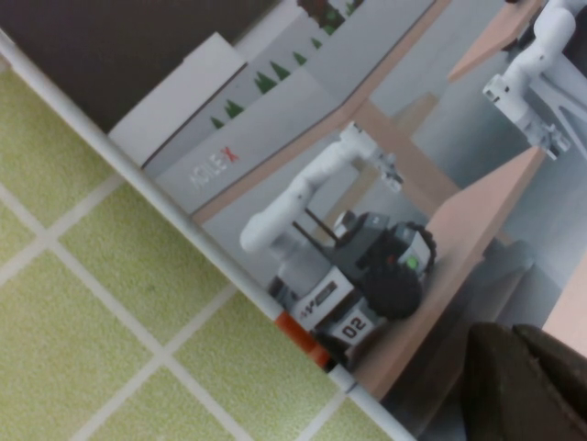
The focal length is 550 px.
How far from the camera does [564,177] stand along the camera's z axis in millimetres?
145

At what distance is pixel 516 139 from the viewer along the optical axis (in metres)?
0.145

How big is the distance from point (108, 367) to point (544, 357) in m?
0.101

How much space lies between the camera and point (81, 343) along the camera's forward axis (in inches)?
5.54

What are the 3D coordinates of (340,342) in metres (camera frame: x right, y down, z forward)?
(0.012, 0.026, 0.128)

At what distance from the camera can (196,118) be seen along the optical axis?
0.129 meters

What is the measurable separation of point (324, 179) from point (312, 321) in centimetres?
3.4

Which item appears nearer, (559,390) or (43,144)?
(559,390)

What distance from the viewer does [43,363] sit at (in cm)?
13.8

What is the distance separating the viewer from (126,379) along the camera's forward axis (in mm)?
141

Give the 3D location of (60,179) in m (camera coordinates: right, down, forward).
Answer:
(-0.060, -0.013, 0.147)

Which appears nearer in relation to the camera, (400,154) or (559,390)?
(559,390)

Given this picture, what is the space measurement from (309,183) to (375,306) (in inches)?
1.30

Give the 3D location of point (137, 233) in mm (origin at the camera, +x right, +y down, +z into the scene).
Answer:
(-41, 2, 148)

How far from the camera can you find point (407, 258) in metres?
0.133

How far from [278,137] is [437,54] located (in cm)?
5.0

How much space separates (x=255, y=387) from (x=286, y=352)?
12 millimetres

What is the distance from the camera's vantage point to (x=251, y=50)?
135mm

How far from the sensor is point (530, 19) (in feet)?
0.507

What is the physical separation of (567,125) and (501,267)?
45mm
